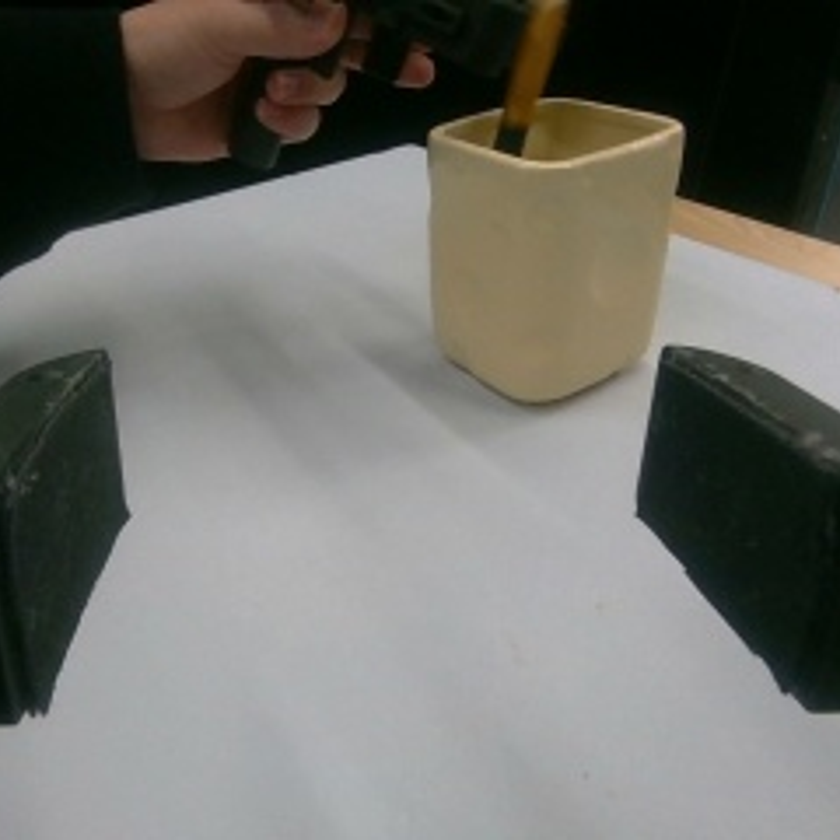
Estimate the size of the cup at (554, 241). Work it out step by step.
True size ≈ 13.9 cm
Opposite edges: (554, 99), (554, 400)
Size in pixels = 400 - 99 = 301 px
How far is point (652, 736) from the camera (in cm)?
20.7
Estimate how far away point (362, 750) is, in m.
0.213
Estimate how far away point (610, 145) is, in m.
0.335
